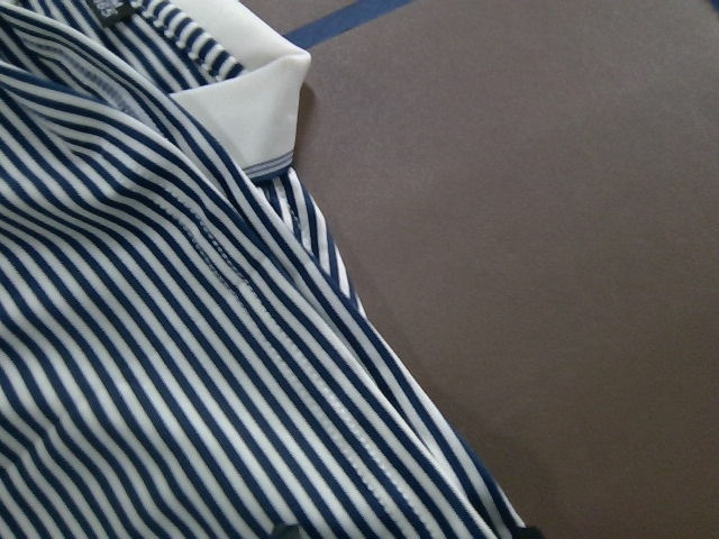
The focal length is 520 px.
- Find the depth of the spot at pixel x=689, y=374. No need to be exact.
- about 17 centimetres
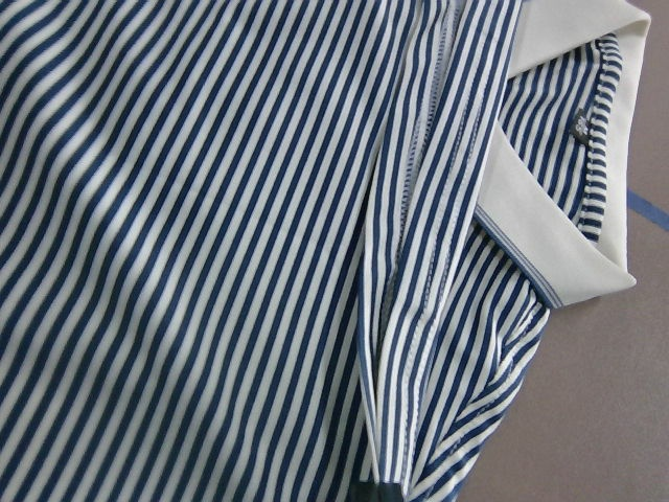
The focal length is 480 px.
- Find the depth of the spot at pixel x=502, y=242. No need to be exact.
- about 21 centimetres
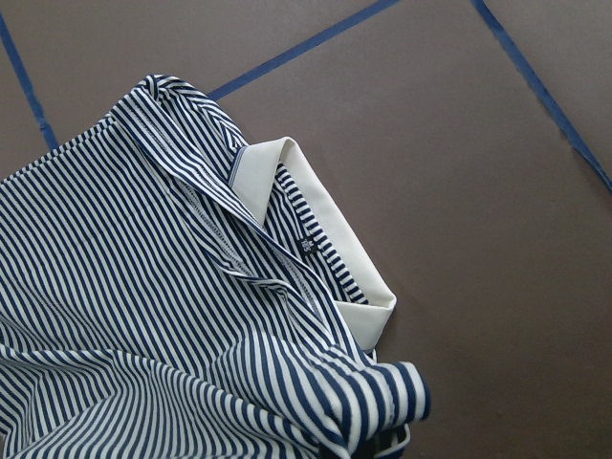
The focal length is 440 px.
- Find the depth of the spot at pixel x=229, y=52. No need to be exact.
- about 40 centimetres
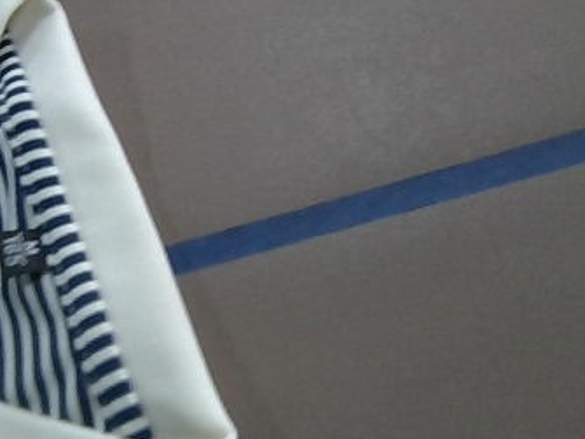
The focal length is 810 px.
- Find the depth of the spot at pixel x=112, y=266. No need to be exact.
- about 22 centimetres
